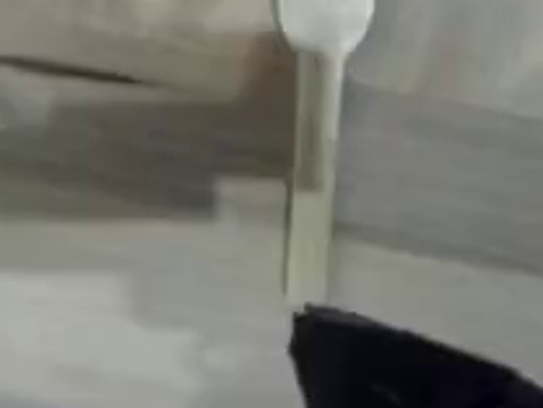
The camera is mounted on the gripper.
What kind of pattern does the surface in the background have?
Wood-like planks
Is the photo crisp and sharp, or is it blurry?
Blurry
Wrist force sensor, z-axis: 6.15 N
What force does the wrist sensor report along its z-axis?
6.15 N
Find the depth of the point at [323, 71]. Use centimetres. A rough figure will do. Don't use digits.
Twenty-six centimetres.
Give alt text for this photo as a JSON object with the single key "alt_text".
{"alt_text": "A pale, long-handled utensil-like object on a grey and beige surface, with a black shape at the lower right"}
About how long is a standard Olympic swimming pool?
A standard Olympic swimming pool is 50 metres long.
